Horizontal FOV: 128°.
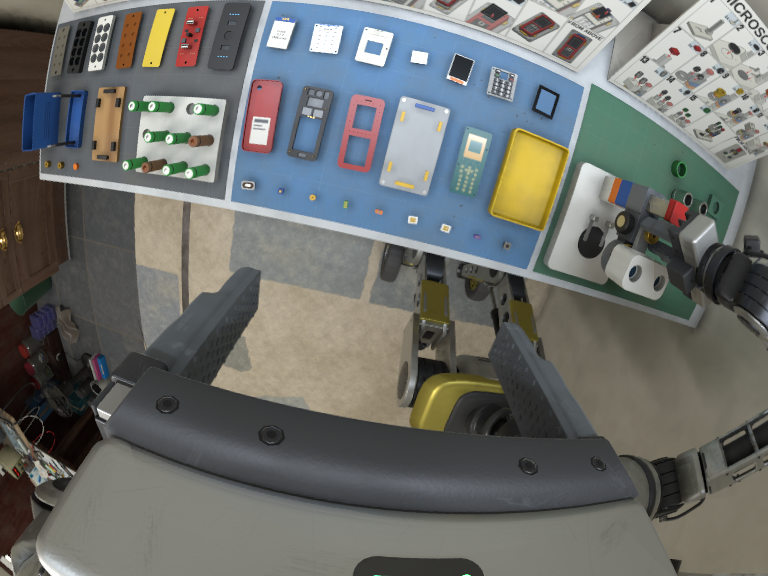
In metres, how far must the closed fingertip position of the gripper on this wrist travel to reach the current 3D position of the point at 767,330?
0.378

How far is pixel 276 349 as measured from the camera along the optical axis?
1.617 metres

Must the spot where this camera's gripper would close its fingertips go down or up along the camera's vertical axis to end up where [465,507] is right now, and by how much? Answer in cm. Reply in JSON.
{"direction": "down", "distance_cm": 2.5}

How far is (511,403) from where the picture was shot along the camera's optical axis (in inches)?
4.96

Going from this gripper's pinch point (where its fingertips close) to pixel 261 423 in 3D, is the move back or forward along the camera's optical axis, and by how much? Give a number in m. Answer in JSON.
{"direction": "back", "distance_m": 0.096}

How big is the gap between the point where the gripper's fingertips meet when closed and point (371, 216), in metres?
0.417

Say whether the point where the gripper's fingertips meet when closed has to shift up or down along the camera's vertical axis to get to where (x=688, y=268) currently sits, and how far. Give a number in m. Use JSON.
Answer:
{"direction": "up", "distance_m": 0.035}

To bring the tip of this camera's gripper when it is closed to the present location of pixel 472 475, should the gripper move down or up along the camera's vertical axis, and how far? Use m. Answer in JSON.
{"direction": "down", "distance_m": 0.022}

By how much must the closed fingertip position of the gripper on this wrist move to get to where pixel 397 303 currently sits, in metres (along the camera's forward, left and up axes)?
(1.362, -0.061, -0.056)

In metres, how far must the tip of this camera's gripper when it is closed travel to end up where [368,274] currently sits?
1.307

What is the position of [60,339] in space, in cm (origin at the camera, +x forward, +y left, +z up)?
(162.6, 225.3, -35.9)

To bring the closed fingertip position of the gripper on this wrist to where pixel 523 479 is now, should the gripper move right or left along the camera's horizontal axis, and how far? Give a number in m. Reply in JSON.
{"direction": "right", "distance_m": 0.028}

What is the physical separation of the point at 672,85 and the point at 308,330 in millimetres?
1569

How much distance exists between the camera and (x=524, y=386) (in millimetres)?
121

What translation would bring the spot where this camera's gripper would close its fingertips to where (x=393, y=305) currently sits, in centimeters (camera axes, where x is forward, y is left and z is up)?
(136.5, -4.3, -6.5)

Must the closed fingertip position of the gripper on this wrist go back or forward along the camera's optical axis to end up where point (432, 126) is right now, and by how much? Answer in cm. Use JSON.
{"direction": "forward", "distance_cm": 32.6}

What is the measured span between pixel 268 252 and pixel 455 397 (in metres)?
1.078

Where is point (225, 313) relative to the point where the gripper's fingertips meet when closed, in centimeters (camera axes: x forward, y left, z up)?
(-4.6, 5.2, 0.4)

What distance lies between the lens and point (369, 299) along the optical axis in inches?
59.25

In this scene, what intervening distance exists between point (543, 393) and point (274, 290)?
1.481 metres
